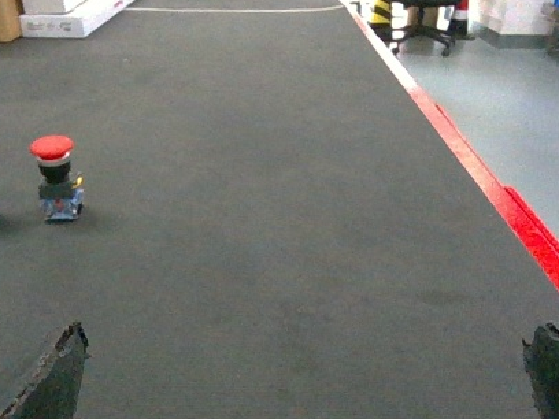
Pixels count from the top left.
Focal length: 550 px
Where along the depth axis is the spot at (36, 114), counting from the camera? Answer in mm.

785 mm

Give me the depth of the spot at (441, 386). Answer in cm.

37.4 cm

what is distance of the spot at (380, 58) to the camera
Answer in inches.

42.4 in

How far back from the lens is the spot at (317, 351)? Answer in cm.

39.7 cm

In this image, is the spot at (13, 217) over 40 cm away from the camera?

Yes

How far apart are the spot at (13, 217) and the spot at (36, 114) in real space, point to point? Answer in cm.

30.6 cm

